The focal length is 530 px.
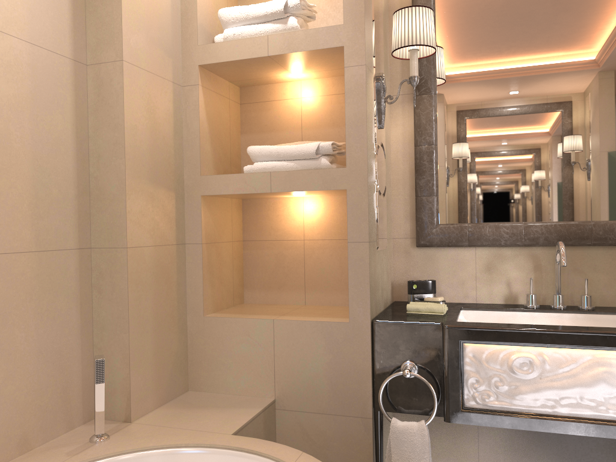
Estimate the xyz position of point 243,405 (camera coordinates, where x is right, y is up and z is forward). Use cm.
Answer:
(-24, -65, 199)

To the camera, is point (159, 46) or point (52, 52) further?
point (159, 46)

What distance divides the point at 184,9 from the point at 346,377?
158cm

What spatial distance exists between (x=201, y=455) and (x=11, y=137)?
111cm

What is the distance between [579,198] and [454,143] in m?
0.54

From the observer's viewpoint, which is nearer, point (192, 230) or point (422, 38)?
point (422, 38)

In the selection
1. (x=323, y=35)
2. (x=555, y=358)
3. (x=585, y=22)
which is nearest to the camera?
(x=555, y=358)

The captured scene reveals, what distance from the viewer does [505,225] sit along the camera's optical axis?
2215 millimetres

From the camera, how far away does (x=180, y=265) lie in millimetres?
2132

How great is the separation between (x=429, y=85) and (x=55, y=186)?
154cm

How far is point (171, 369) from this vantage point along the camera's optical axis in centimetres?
206

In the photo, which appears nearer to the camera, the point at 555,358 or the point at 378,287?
the point at 555,358

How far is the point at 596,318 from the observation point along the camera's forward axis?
2.02m

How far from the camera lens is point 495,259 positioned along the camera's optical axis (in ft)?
7.41

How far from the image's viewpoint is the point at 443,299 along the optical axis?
7.02 ft

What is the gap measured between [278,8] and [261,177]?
64cm

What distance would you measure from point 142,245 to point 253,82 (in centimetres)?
94

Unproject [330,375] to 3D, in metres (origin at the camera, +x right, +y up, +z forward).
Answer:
(0.08, -0.54, 1.98)

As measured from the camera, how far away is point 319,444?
200cm

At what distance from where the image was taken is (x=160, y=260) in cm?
200

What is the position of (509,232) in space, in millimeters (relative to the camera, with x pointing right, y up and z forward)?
(831, -6, 2203)

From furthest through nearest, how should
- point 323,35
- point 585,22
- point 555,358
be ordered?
point 585,22, point 323,35, point 555,358

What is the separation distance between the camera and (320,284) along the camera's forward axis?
2.38m
